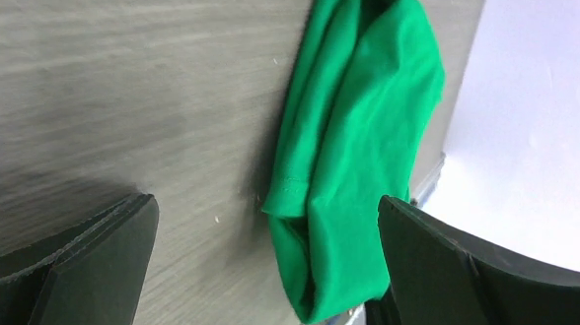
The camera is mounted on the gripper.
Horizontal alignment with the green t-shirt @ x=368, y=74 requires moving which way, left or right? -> right
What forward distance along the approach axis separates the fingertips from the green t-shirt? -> 86 millimetres
